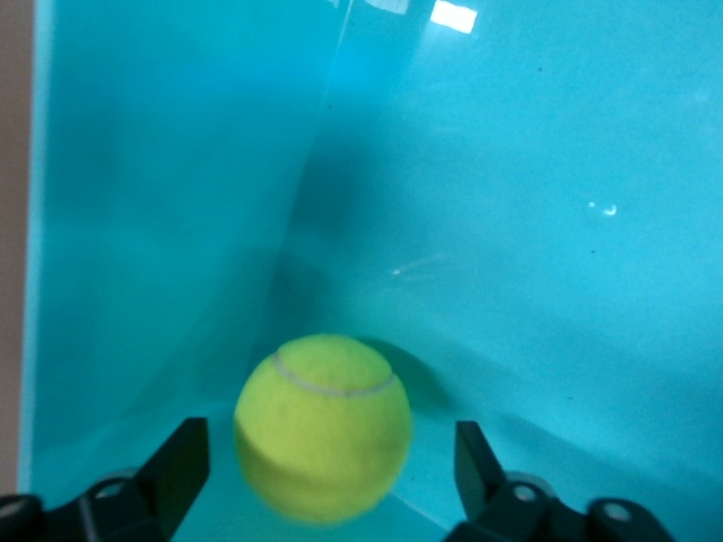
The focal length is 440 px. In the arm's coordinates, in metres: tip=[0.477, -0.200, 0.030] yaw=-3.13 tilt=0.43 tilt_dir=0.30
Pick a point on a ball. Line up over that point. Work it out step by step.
Ball: at (322, 417)
Spot straight below the gripper: (335, 431)
Error right in the picture ~ 0.003 m
Error up in the picture ~ 0.016 m
Picture right, in the arm's axes = (cos(yaw), sin(yaw)) = (cos(-3.13), sin(-3.13)) = (-1.000, -0.012)
Picture up, in the arm's axes = (-sin(yaw), cos(yaw)) = (0.012, -1.000)
Move = error right * picture right + error up * picture up = 0.003 * (-1.000, -0.012) + 0.016 * (0.012, -1.000) = (-0.003, -0.016) m
Target = tip + move = (0.477, -0.200) + (-0.003, -0.016) = (0.474, -0.216) m
Distance to move = sqrt((-0.003)**2 + (-0.016)**2) = 0.016 m
Lined up to begin with (within 0.02 m)? 0.016 < 0.02, so yes
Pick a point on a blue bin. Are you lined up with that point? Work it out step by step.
Blue bin: at (472, 186)
Spot straight below the gripper: (335, 431)
Error right in the picture ~ 0.040 m
Error up in the picture ~ 0.090 m
Picture right, in the arm's axes = (cos(yaw), sin(yaw)) = (cos(-3.13), sin(-3.13)) = (-1.000, -0.012)
Picture up, in the arm's axes = (-sin(yaw), cos(yaw)) = (0.012, -1.000)
Move = error right * picture right + error up * picture up = 0.040 * (-1.000, -0.012) + 0.090 * (0.012, -1.000) = (-0.039, -0.090) m
Target = tip + move = (0.477, -0.200) + (-0.039, -0.090) = (0.438, -0.290) m
Distance to move = sqrt((-0.039)**2 + (-0.090)**2) = 0.098 m
Lined up (within 0.02 m)? 0.098 >= 0.02, so no
